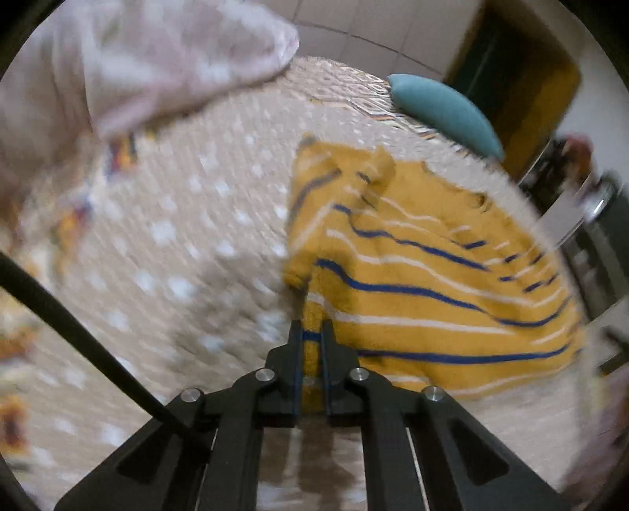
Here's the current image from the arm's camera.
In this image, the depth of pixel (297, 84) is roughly 19.5 in.
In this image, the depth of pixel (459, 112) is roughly 20.3 in.
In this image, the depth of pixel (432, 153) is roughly 15.3 in.
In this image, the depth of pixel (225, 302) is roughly 5.2 in.
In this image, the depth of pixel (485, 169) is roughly 19.4 in.
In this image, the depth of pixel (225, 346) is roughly 4.6 in.
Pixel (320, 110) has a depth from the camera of 14.2 in.
